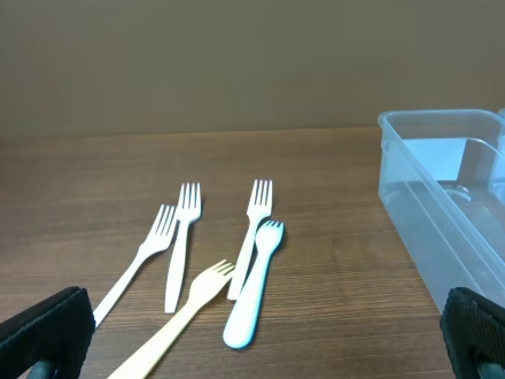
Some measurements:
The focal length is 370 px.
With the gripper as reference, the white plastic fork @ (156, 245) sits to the left.
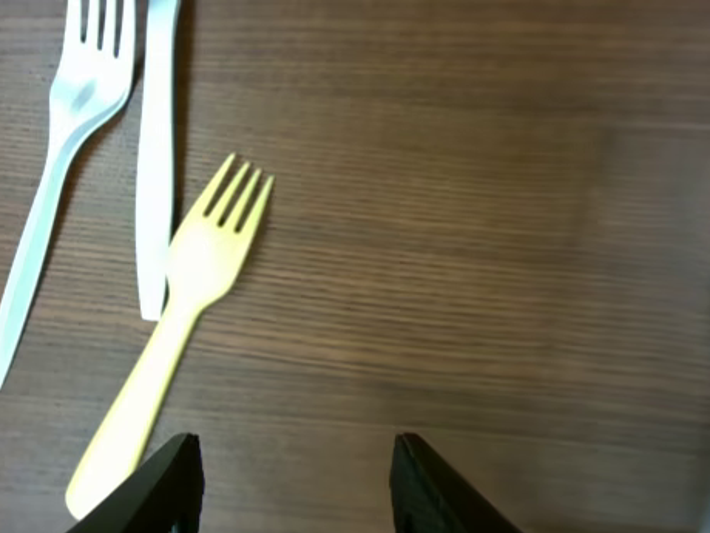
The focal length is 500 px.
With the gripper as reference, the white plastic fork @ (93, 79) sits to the left.
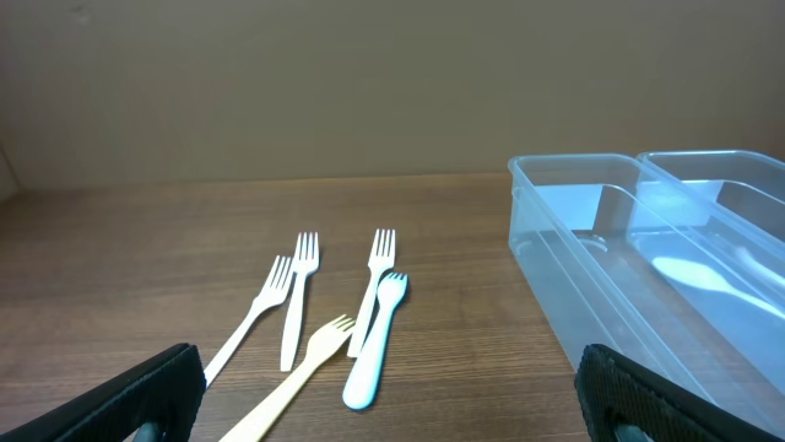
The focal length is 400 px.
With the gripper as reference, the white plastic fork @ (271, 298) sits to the left.
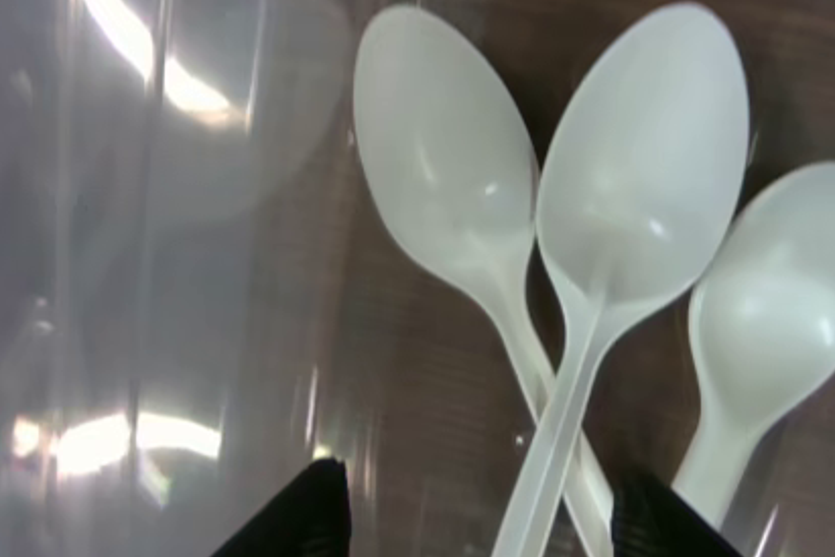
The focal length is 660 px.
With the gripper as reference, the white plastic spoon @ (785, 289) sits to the right.
